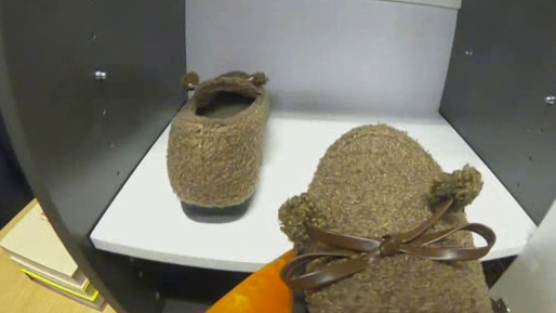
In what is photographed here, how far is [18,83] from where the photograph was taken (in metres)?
0.14

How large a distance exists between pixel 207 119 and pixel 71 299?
1.521ft

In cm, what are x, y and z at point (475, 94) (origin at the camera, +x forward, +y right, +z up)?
(34.7, 22.0, 7.3)

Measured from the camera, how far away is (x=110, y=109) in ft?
0.83

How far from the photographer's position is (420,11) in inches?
14.67

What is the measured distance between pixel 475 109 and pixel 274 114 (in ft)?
0.79

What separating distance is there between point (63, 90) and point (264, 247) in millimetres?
175

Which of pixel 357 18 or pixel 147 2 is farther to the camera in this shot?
pixel 357 18

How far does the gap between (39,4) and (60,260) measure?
16.16 inches

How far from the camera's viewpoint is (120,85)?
26.4 cm

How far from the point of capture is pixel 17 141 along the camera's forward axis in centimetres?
15.4

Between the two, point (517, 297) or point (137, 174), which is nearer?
point (517, 297)

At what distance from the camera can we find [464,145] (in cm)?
37.0

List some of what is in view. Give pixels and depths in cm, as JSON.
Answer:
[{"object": "cabinet", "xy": [95, 24], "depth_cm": 20.7}, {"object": "flat light block", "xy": [47, 253], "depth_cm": 41.4}]

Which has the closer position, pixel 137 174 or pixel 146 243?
pixel 146 243

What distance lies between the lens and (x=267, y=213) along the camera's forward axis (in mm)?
269

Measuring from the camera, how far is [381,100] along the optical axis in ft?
1.47

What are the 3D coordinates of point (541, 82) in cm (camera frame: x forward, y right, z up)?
(22.6, 21.5, 6.1)
